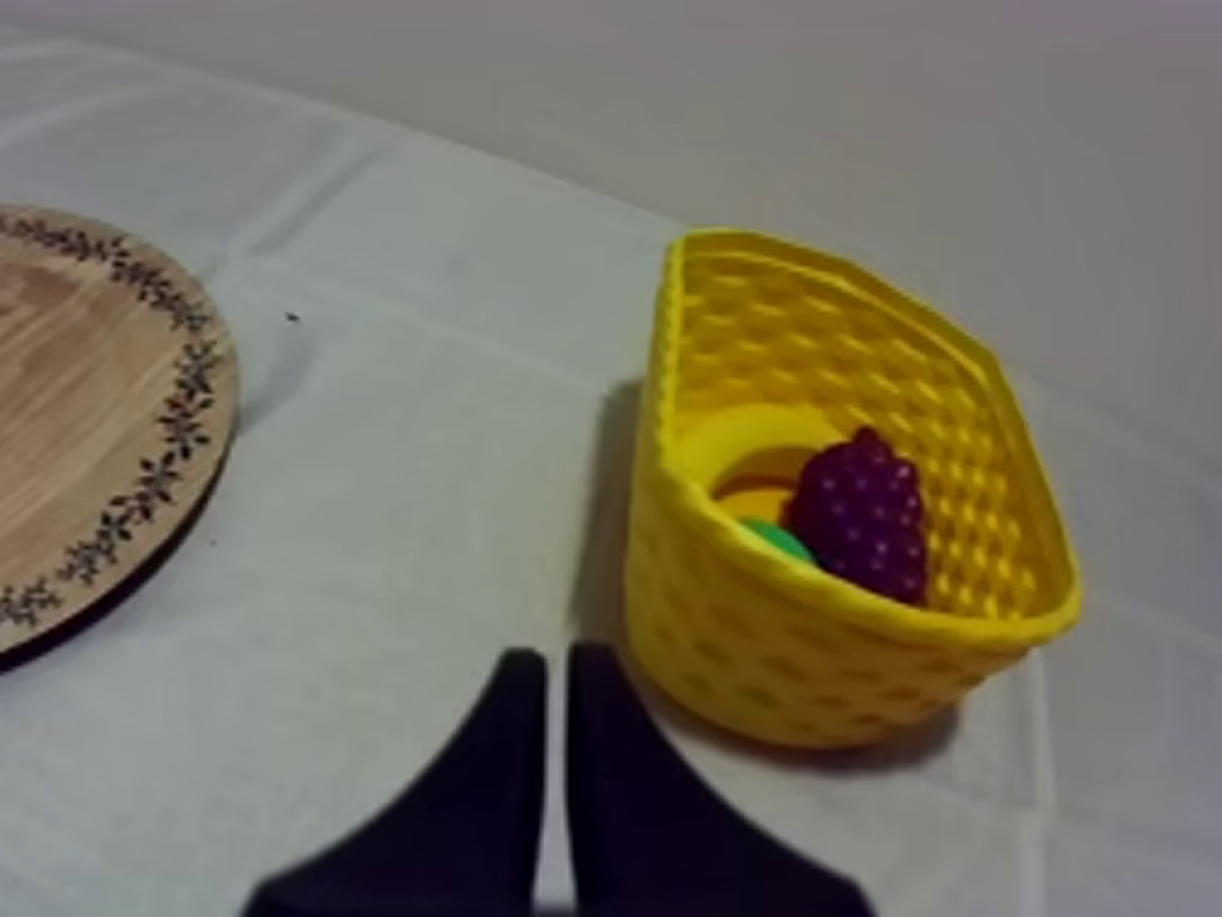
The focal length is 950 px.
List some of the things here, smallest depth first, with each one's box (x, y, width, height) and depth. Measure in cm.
yellow basket: [627, 229, 454, 517]; 30.5 cm
purple grape bunch: [788, 427, 139, 178]; 40.6 cm
yellow banana: [678, 405, 166, 88]; 44.5 cm

